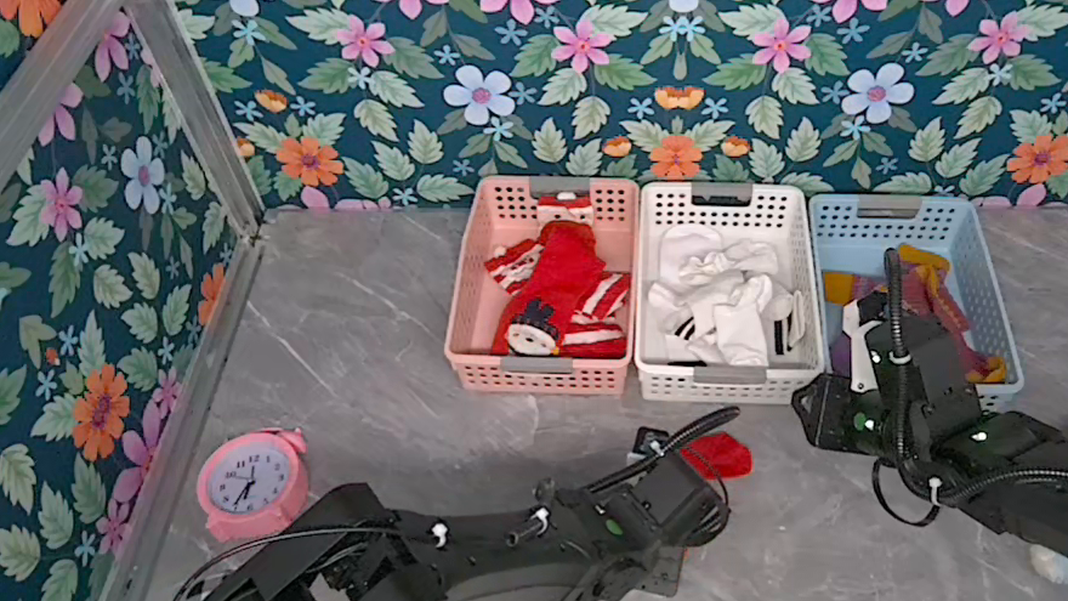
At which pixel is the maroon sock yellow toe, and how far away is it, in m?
(924, 273), 1.072 m
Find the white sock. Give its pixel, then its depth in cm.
(720, 299), 105.1 cm
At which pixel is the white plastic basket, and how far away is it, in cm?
(727, 278), 108.9 cm
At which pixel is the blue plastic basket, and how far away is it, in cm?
(950, 277), 115.1 cm
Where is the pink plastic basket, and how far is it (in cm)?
(543, 304), 106.0 cm
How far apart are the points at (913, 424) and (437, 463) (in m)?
0.538
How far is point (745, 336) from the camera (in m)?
1.019
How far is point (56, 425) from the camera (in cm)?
87.9
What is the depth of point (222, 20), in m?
1.034
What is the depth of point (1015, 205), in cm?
126.2
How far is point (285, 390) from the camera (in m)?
1.050
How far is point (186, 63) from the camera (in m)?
1.050
